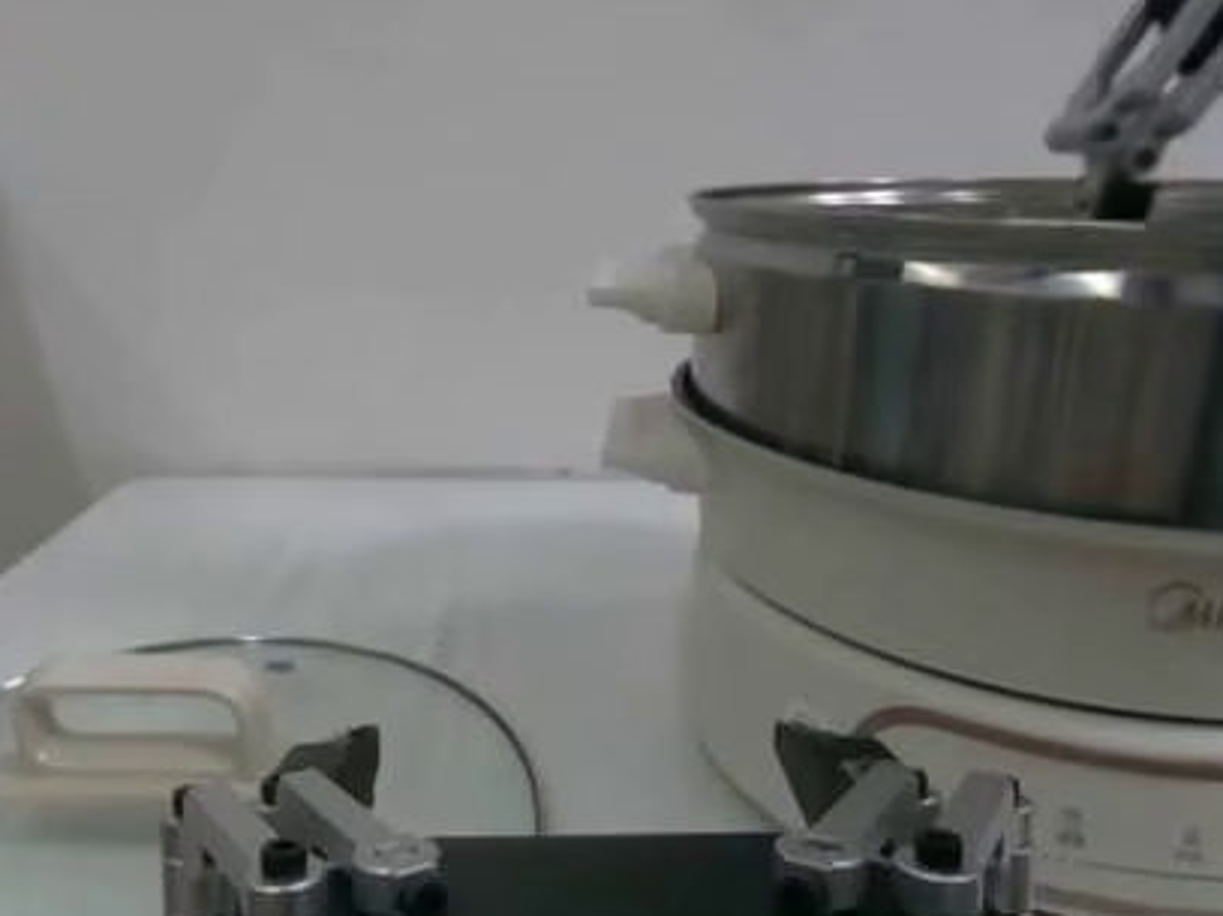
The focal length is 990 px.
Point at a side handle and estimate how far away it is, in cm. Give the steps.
Location: (656, 292)
Endpoints: (587, 289), (719, 289)
Apparent span = 719 − 587 = 132 px
True span ≈ 4.6 cm
Depth = focal length × true span ÷ apparent span = 990 × 4.6 ÷ 132 = 34.5 cm
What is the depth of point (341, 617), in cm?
53.6
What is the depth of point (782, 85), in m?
0.65
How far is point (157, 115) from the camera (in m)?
0.68
